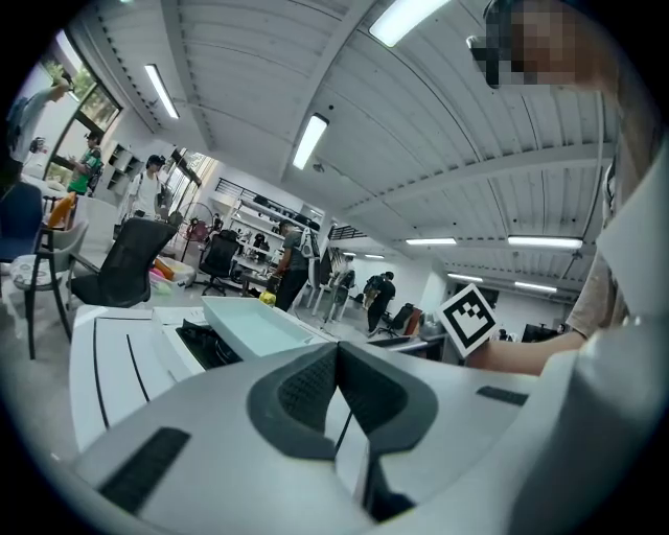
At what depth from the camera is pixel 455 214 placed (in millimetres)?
2480

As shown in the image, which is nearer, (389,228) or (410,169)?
(410,169)

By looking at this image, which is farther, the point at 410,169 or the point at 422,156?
the point at 410,169

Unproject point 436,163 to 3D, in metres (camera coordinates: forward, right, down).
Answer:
(1.672, 1.345, -1.367)

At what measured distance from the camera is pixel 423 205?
2.689 metres

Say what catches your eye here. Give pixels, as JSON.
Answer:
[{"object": "pan", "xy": [256, 325]}]

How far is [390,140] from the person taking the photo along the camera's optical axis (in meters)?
1.647

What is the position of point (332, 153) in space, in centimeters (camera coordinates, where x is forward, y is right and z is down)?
(225.9, -3.8, -184.9)

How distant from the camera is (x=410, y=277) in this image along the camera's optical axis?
198.21 inches

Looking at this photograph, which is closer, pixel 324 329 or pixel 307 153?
pixel 307 153

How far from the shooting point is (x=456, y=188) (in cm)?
190.4

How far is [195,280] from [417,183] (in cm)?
400.5

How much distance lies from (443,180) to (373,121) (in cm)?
119.4

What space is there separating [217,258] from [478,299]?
3.111m

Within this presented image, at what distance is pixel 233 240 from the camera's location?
8.181 feet

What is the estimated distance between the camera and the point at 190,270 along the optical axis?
6.763ft

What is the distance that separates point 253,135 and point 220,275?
2503 mm

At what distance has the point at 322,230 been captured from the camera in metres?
3.942
